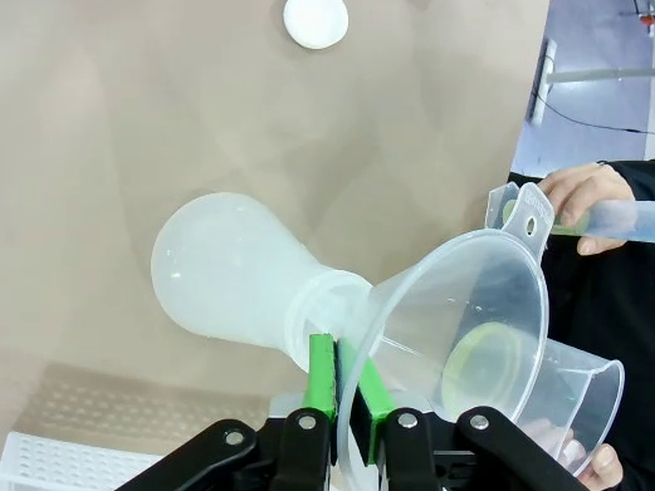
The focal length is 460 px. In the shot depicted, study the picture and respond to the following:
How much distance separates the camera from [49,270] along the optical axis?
0.864 feet

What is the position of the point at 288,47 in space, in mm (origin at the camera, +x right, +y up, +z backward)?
(-31, 157, -334)

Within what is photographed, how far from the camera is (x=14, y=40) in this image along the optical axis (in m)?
0.23

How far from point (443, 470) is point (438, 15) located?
43.5 centimetres

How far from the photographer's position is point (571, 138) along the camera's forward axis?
7.386ft

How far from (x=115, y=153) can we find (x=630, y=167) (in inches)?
19.44

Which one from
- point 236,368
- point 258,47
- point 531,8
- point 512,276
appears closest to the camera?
point 512,276

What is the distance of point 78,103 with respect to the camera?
0.852 ft

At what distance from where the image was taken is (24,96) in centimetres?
23.9

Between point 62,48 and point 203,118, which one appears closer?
point 62,48

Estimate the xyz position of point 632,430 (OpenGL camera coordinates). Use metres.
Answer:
(0.321, -0.192, -0.370)

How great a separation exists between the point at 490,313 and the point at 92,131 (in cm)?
26.3

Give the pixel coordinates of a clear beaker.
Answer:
(580, 403)

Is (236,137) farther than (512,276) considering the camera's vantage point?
Yes

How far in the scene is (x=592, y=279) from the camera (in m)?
0.46

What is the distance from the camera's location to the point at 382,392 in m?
0.12

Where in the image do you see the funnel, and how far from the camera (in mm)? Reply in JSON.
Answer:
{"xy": [424, 309], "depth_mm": 174}

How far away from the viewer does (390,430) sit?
9.7 centimetres
